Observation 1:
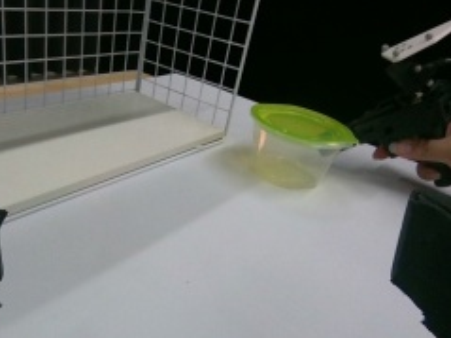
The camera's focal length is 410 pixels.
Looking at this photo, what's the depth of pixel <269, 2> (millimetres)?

835 mm

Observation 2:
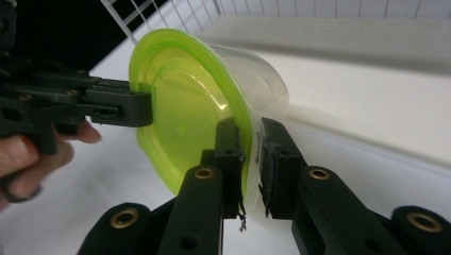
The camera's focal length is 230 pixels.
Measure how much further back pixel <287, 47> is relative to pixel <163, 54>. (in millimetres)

126 mm

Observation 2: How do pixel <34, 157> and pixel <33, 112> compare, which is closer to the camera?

Pixel <33, 112>

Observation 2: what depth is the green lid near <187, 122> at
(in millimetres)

145 mm

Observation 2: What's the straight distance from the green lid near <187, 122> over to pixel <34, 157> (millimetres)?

112 mm

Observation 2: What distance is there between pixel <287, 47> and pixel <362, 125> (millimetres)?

134 mm

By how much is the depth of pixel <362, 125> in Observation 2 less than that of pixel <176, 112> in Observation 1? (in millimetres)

347 mm

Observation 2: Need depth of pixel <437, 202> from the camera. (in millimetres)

153 mm

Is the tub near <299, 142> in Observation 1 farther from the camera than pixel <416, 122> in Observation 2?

Yes

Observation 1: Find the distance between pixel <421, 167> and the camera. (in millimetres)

501 mm

